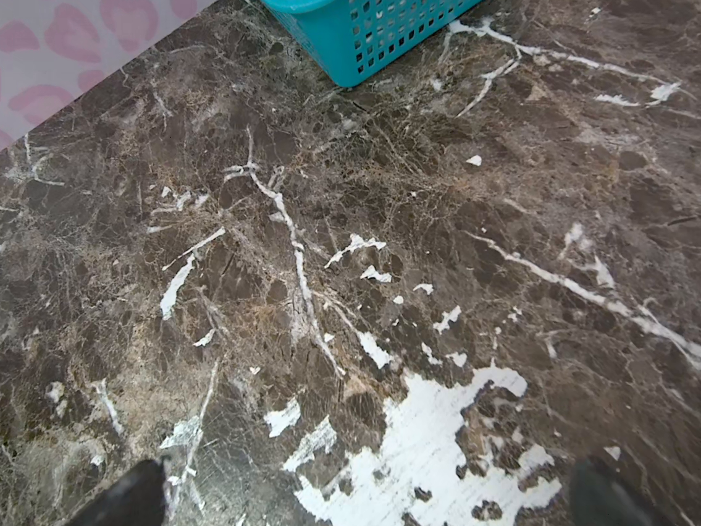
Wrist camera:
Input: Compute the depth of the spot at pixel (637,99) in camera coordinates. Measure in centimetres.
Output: 29.1 cm
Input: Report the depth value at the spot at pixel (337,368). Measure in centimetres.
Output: 26.5 cm
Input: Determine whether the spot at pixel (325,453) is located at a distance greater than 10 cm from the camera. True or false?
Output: True
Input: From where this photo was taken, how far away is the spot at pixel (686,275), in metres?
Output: 0.236 m
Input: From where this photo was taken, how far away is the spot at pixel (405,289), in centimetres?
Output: 27.5 cm
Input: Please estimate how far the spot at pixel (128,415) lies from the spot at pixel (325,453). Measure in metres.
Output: 0.140 m
